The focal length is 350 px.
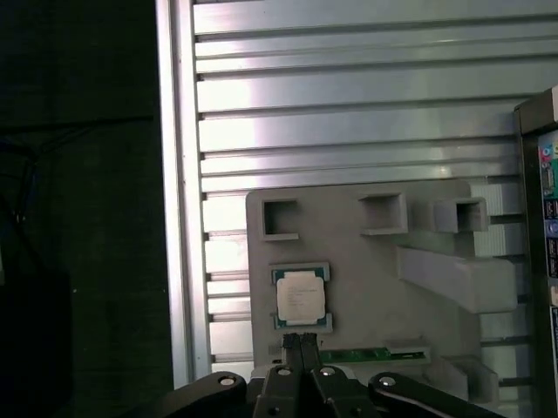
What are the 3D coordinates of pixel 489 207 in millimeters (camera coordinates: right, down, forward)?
(208, -6, 337)

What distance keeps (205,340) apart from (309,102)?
25.5cm

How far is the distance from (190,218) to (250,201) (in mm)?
62

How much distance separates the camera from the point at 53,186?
118.7 cm

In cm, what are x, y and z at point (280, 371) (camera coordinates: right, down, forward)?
(0.1, 5.5, 11.9)

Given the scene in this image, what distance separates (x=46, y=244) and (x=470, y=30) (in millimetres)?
1332

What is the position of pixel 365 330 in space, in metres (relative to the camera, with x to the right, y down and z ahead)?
(0.084, 0.111, 0.328)

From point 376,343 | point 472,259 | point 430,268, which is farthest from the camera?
point 376,343

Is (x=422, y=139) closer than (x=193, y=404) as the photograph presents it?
No

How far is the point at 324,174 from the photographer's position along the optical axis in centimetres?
34.0

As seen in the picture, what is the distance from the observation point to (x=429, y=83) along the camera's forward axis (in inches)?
13.38

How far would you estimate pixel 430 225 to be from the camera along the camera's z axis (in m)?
0.330

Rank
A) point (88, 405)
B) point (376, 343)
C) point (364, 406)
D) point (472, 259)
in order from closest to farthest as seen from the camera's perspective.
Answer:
1. point (364, 406)
2. point (472, 259)
3. point (376, 343)
4. point (88, 405)

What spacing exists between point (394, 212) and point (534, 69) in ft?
0.691

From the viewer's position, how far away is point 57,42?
3.937ft

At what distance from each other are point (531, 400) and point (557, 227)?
0.172 m

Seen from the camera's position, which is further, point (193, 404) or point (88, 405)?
point (88, 405)

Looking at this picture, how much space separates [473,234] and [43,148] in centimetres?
122.1

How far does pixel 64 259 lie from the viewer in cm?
117.9

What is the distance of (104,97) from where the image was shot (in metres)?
1.187

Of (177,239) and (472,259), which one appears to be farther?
(177,239)

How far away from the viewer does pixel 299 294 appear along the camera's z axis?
1.029 feet

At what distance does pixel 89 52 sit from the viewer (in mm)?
1194
